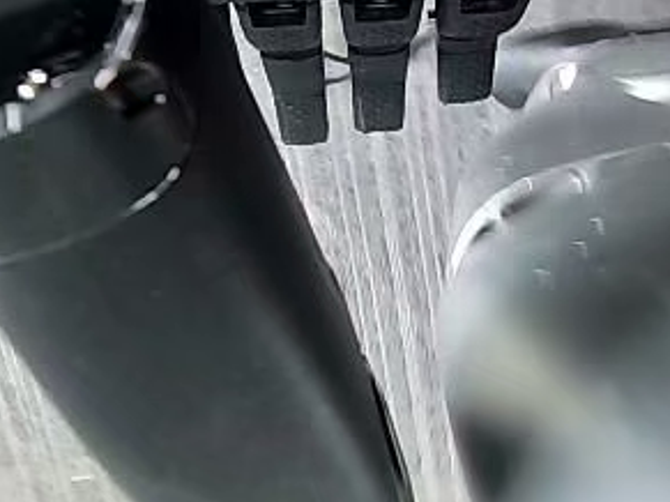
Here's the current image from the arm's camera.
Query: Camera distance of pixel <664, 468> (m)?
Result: It's roughly 0.140 meters from the lens.
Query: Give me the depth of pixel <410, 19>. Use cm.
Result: It's roughly 14.0 centimeters from the lens.
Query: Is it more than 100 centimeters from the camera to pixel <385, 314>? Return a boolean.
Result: false
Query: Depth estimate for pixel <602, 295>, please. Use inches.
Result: Around 7.2 inches.
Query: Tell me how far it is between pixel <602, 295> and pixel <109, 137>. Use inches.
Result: About 6.1 inches.
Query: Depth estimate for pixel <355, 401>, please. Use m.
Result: Roughly 0.089 meters from the viewpoint.
